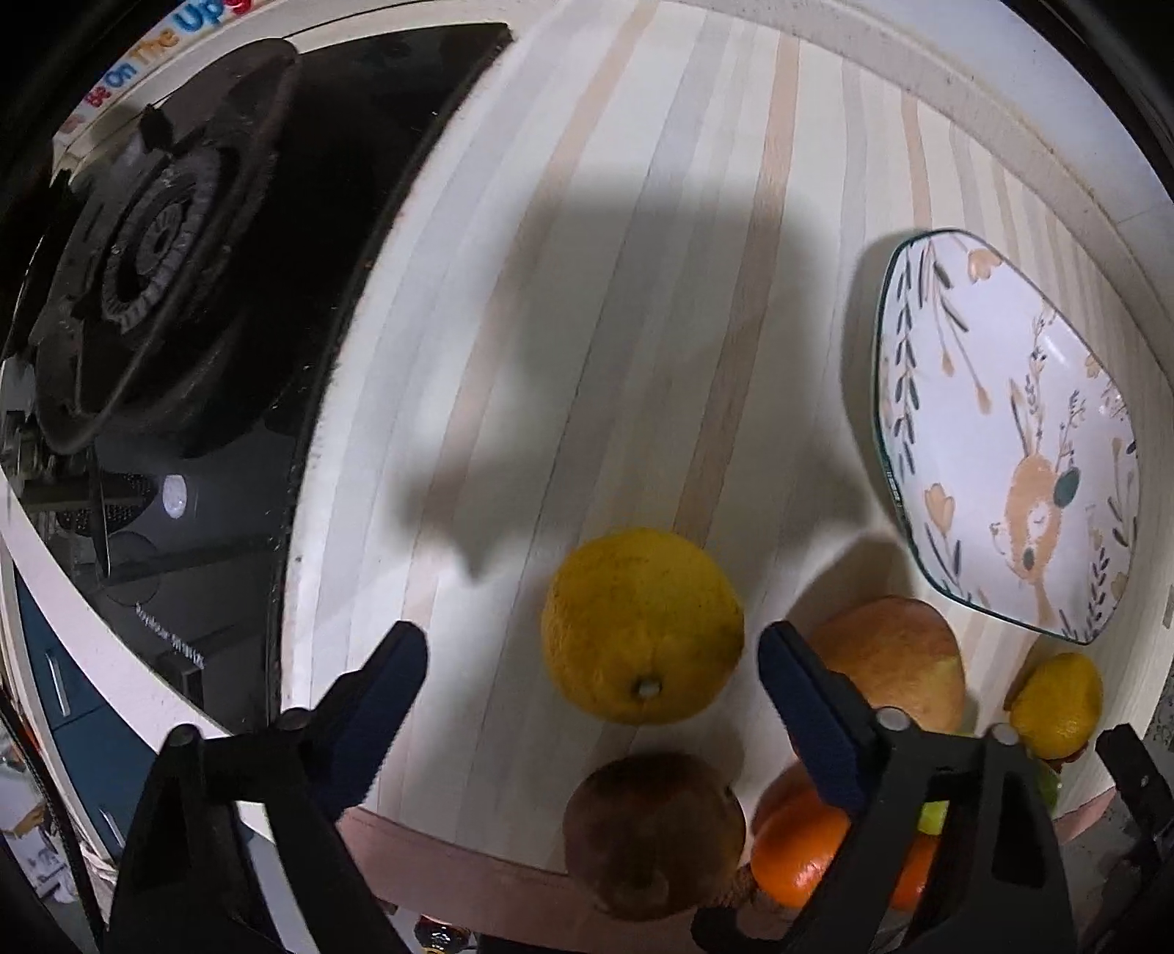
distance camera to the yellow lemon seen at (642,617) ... 10.2 cm
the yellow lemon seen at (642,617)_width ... 5.3 cm
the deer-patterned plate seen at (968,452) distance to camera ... 13.7 cm
